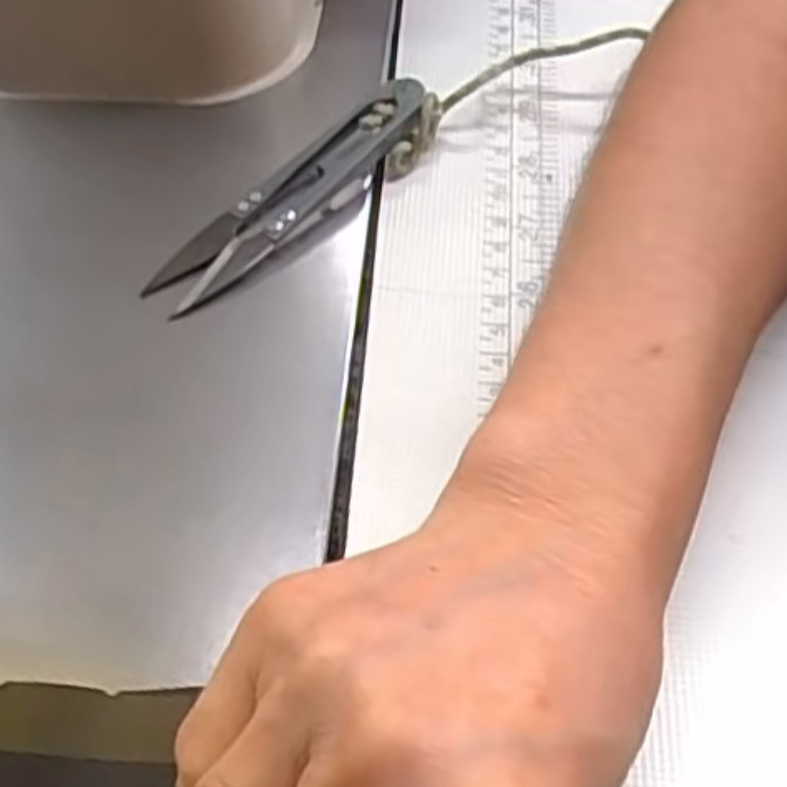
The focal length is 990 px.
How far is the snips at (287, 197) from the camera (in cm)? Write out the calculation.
Edges: (143, 297), (416, 80)
True size: about 10.2 cm
Apparent size = sqrt((416 - 143)^2 + (297 - 80)^2) = 349 px
Distance from the camera = focal length * true size / apparent size = 990 * 10.2 / 349 = 28.9 cm
